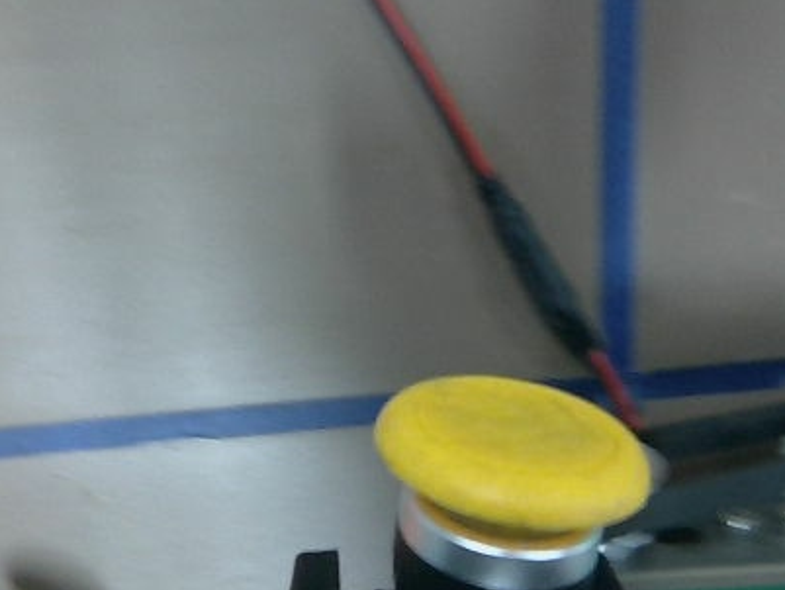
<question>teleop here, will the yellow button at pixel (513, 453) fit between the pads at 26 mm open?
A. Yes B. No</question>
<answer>B</answer>
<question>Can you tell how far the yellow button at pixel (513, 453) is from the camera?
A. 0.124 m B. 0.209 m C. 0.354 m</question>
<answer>A</answer>
